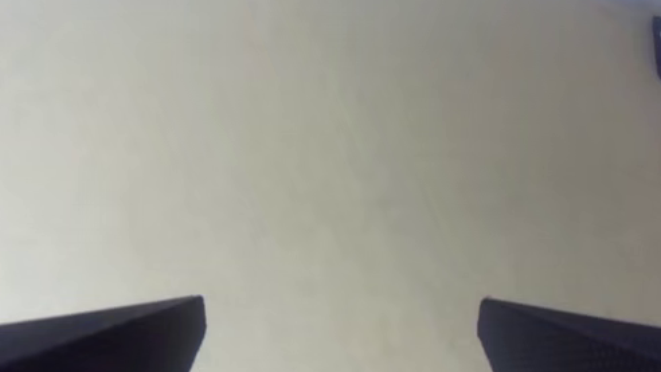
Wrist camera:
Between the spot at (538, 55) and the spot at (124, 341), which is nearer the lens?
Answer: spot at (124, 341)
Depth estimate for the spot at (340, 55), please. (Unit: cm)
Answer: 39.1
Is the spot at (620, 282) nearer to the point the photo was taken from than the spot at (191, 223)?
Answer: no
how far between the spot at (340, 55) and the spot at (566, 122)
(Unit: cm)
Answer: 24.4
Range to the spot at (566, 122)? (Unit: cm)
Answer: 43.4
